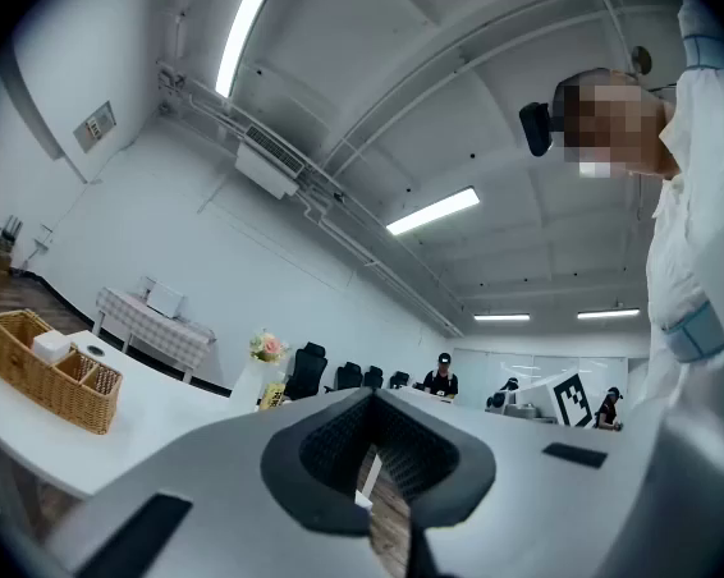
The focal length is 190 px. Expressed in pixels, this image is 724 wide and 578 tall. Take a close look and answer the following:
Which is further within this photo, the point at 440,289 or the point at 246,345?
the point at 440,289

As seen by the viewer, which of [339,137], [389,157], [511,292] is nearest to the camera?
[339,137]

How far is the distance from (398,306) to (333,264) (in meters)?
1.849

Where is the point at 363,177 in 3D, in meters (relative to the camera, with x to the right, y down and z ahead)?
(0.019, -1.751, 2.780)

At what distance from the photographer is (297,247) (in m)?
3.009

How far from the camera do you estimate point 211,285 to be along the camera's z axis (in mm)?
2182

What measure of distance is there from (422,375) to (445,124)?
16.978 ft

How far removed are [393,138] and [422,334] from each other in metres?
4.326

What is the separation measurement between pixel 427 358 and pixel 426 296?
178.6cm

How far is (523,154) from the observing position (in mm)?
1568

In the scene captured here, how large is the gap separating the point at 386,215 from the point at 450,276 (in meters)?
2.366

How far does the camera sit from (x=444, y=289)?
4759 mm

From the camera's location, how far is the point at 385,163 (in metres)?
2.447

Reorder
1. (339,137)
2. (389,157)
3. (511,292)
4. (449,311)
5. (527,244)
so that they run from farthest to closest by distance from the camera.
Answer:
(449,311) > (511,292) > (527,244) > (389,157) > (339,137)

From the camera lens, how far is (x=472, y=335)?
5.046 meters

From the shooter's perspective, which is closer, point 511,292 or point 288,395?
point 288,395

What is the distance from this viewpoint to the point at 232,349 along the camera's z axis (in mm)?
2233

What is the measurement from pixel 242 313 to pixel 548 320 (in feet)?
21.268

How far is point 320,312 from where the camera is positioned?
3132 millimetres

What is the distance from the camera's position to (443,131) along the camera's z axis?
1781 mm

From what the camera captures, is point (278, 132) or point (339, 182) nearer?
point (278, 132)

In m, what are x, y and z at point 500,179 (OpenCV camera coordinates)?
(1.815, -1.474, 2.013)

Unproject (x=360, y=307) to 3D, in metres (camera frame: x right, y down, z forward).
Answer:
(-0.039, 0.354, 3.659)
